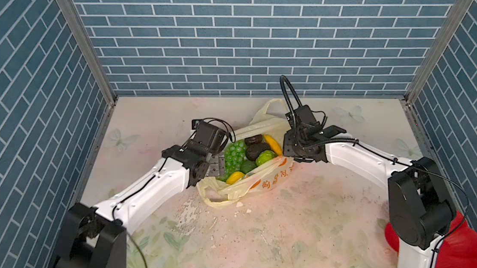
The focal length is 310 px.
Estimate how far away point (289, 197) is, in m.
0.968
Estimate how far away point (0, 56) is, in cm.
71.0
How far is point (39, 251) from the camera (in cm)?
85.0
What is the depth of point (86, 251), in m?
0.473
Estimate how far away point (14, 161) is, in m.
0.752
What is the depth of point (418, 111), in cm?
124.8
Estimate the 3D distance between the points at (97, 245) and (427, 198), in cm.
53.1
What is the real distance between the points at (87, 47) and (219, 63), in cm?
45.0
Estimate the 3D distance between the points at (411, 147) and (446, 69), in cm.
28.7
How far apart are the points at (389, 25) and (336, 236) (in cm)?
69.0
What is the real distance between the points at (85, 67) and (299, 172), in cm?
82.2
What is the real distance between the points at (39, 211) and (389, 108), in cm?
120.9
